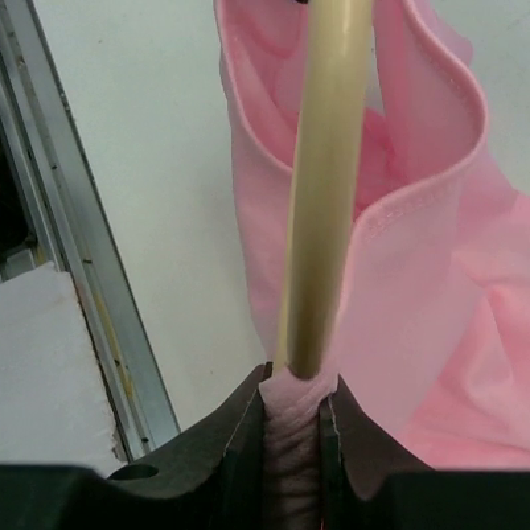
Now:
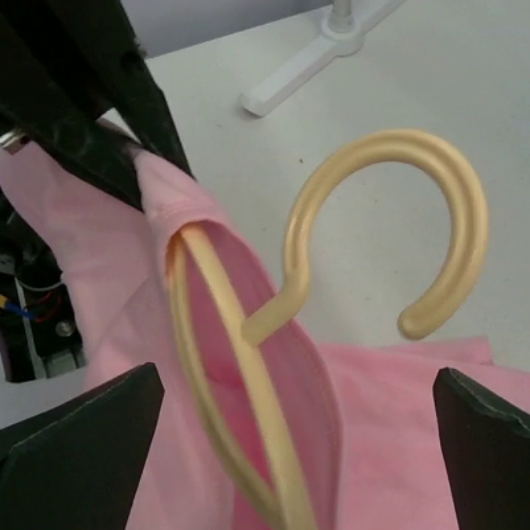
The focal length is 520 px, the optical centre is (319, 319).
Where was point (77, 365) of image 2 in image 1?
[4, 277]
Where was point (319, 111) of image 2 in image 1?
out of view
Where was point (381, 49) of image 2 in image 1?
out of view
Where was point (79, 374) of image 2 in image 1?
[6, 289]
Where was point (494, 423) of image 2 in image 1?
on the gripper
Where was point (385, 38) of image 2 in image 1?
out of view
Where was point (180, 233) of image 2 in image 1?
moved
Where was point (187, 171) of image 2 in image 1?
moved
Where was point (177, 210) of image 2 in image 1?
moved
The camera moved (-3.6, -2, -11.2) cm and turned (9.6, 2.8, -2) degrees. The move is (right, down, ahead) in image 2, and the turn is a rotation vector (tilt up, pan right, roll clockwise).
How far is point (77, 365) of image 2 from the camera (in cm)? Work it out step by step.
Match in image 1: (4, 277)
Lens distortion: small
Corrected for the turn = (4, 277) rotated by (-9.6, -2.8, 2) degrees = (-31, 353)
Parallax in x = -31 - 77 = -108 px
Pixels from centre = -31 - 319 = -350 px
Depth = (focal length · move right - pixels from centre · move ahead) / parallax = (520 · (-3.6) - (-350) · (-11.2)) / (-108) = (-1872 - 3920) / (-108) = -5792 / (-108) = 53.6 cm
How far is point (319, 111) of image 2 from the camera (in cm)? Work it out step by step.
Match in image 1: out of view, so can't triangulate
Depth ≈ 65.4 cm
